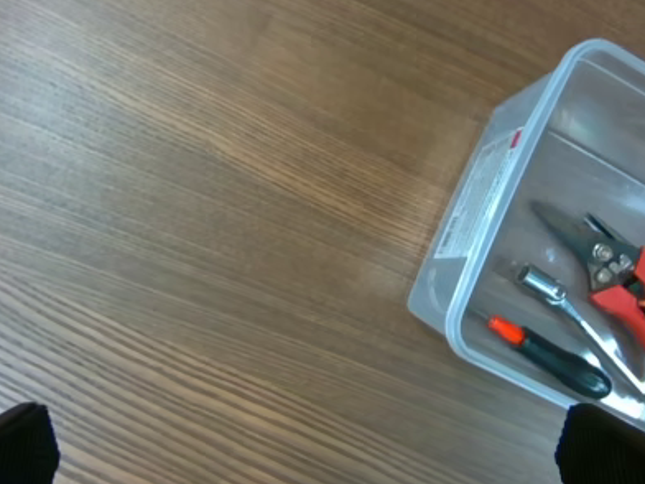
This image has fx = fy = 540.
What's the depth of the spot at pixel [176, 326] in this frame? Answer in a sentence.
From the lens, the spot at pixel [176, 326] is about 0.339 metres away.
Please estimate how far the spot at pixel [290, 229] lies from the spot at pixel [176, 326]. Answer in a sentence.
A string stretched from the spot at pixel [290, 229] to the spot at pixel [176, 326] would measure 0.096 metres.
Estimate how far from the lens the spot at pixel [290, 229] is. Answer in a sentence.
Along the camera's viewing axis, the spot at pixel [290, 229] is 0.352 metres out.
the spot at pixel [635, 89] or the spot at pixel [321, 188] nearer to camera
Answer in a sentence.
Comparing how far the spot at pixel [635, 89] and the spot at pixel [321, 188] are from the camera, the nearer is the spot at pixel [635, 89].
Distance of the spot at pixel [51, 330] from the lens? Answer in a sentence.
The picture puts the spot at pixel [51, 330] at a depth of 0.325 metres.
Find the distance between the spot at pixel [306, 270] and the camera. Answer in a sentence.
The z-distance from the camera to the spot at pixel [306, 270] is 0.354 metres.
